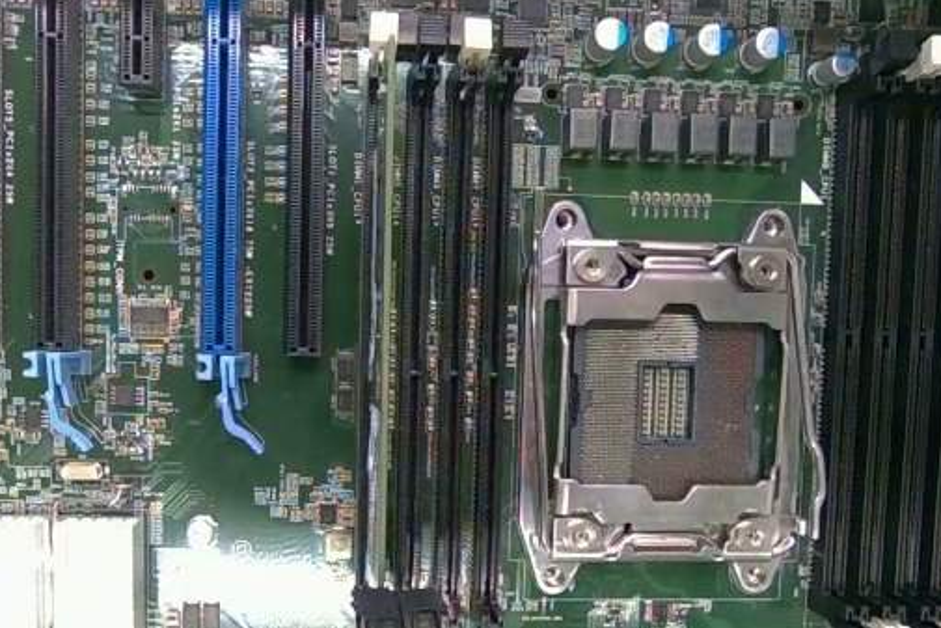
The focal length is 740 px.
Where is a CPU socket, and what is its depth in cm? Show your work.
Pixel: (669, 427)
Edge pixels: (671, 243), (671, 559)
Size in the image = 559 − 243 = 316 px
Actual size ≈ 8.4 cm
Depth = focal length × actual size / size in the image = 740 × 8.4 / 316 = 19.7 cm
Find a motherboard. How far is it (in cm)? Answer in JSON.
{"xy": [246, 278], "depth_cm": 18.9}
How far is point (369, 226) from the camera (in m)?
0.189
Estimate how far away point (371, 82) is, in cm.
18.0
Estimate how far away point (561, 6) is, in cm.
18.9
